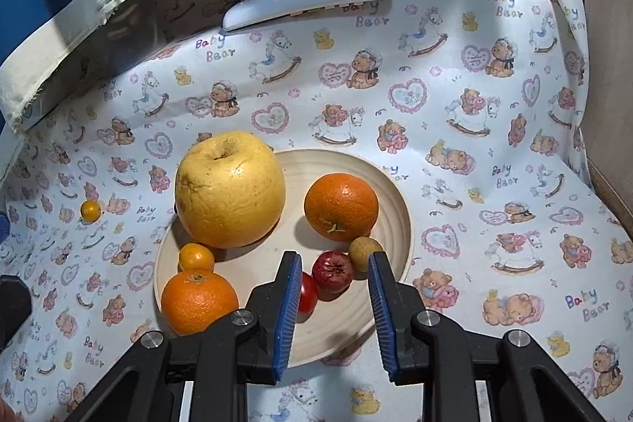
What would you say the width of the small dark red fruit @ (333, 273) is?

0.025 meters

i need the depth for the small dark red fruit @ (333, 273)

0.178 meters

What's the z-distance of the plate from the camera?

0.171 meters

